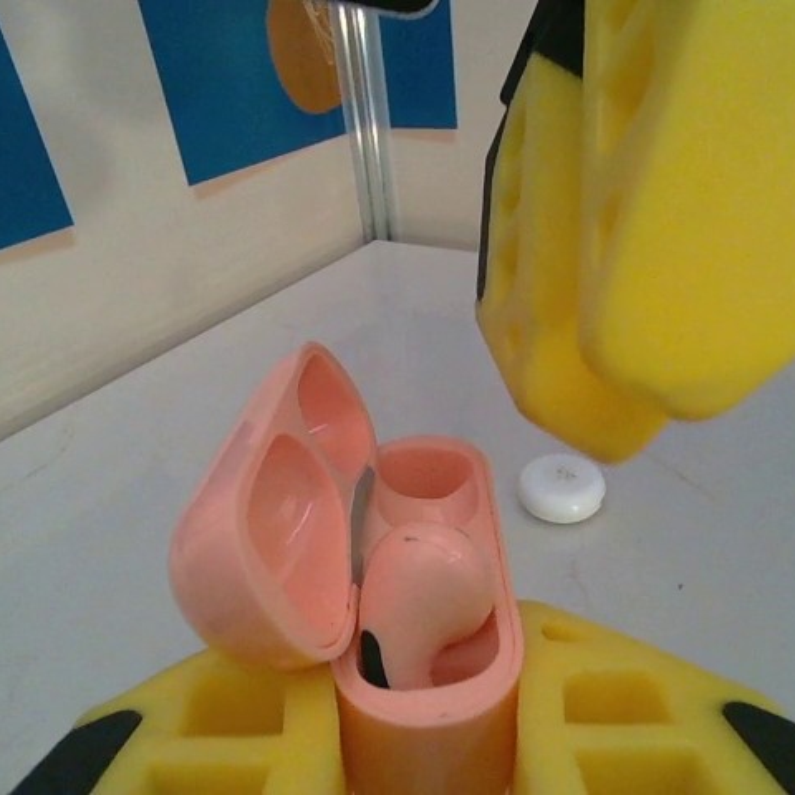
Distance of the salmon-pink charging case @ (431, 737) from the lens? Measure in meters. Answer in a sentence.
From the lens, the salmon-pink charging case @ (431, 737) is about 0.063 m away.

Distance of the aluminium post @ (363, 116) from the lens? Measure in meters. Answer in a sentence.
From the lens, the aluminium post @ (363, 116) is about 0.805 m away.

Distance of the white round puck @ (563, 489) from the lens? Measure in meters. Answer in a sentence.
From the lens, the white round puck @ (563, 489) is about 0.369 m away.

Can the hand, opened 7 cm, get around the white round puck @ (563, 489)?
yes

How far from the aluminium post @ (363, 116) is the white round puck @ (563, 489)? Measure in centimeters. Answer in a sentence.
The segment joining the white round puck @ (563, 489) and the aluminium post @ (363, 116) has a length of 61.1 cm.

